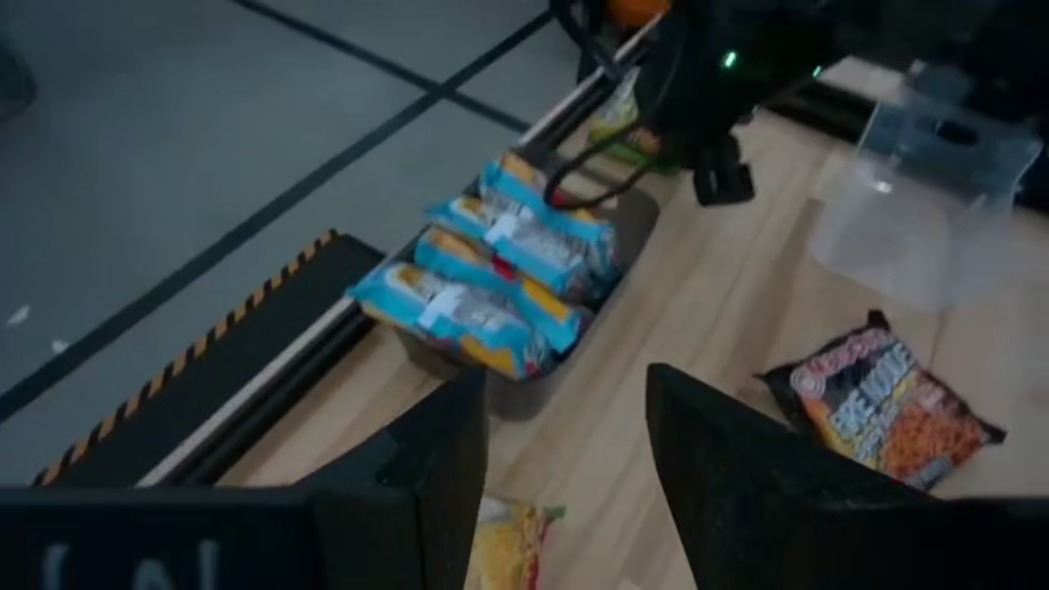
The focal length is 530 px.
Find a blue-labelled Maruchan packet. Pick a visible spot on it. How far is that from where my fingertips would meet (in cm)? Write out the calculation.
Where the fingertips would meet: at (577, 393), depth ≈ 11.0 cm
Blue-labelled Maruchan packet: at (449, 312), depth ≈ 29.4 cm
Ahead = object depth - fingertip depth = 29.4 - 11.0 = 18.4 cm
Right of the fingertips ≈ -5.3 cm
Down from the fingertips ≈ -1.3 cm
Straight-line distance = √(ahead² + right² + down²) = √(18.4² + (-5.3)² + (-1.3)²) = 19.2 cm
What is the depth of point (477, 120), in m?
1.928
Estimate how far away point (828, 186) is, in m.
0.549
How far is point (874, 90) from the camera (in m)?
0.652
